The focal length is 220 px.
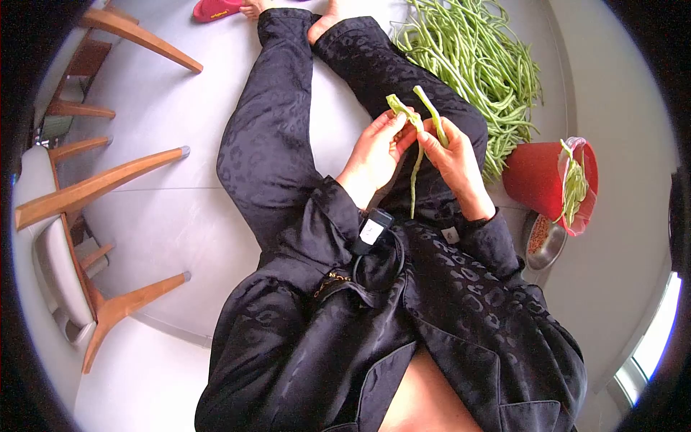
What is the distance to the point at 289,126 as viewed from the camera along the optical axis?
39.2 centimetres

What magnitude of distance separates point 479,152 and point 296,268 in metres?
0.361

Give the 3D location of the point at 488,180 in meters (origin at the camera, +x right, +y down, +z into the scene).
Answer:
(0.389, -0.118, 0.518)

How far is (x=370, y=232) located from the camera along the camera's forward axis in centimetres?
29.5

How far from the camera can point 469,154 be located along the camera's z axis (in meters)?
0.255

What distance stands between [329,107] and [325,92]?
4.0 centimetres

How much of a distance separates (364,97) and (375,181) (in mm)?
253

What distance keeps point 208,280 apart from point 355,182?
60.8 cm

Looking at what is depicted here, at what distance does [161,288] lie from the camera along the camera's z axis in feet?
1.482

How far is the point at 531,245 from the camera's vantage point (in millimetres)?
585

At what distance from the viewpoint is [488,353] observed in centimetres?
13.6

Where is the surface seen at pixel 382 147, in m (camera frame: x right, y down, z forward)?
(0.045, -0.103, 0.285)

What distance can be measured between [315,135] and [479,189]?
1.205 feet

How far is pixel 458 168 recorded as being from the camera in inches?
10.07

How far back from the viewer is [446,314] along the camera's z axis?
0.196 metres

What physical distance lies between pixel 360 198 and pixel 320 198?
5.4cm

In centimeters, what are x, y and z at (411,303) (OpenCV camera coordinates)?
(6.9, 8.9, 22.8)

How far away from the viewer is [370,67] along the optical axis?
365 mm
